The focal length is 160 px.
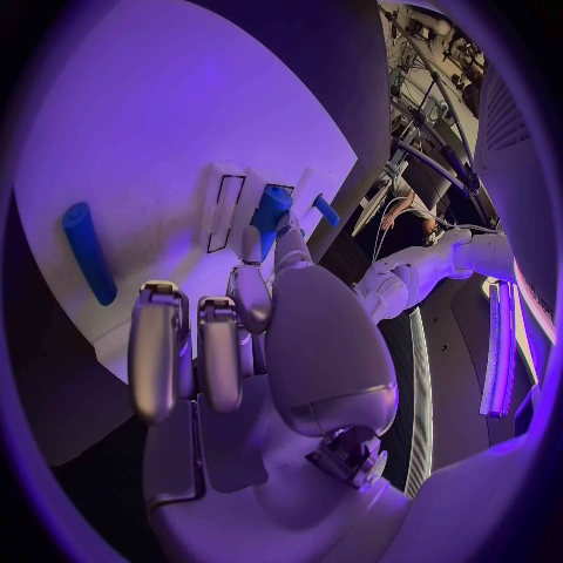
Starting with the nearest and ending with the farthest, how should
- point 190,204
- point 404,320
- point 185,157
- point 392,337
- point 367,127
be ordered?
point 185,157 → point 190,204 → point 367,127 → point 392,337 → point 404,320

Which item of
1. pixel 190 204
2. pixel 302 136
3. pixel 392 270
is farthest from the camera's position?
pixel 392 270

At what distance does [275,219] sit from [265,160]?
1.60 inches

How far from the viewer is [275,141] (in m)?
0.11

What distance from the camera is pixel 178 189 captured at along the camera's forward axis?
79 millimetres

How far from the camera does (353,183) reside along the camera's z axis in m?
0.34

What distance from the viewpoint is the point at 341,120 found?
140 mm

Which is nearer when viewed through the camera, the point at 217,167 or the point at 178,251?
the point at 217,167

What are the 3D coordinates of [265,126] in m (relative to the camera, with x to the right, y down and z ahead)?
(-0.008, -0.087, 0.091)

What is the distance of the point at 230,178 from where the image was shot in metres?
0.09

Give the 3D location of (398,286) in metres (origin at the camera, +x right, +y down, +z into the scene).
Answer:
(0.247, 0.010, 0.269)

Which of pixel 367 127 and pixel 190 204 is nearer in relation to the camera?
pixel 190 204

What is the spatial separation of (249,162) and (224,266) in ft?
0.32

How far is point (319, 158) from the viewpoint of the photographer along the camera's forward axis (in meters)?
0.16

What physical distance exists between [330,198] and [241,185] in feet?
0.73

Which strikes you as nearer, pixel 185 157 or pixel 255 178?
pixel 185 157

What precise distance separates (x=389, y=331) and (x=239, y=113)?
7.133ft

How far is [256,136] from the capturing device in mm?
92

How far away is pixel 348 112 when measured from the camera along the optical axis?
0.447ft

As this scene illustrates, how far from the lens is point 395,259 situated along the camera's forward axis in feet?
1.01

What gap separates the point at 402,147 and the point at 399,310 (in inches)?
19.92

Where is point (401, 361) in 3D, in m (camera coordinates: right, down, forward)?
(1.538, 0.800, 1.503)
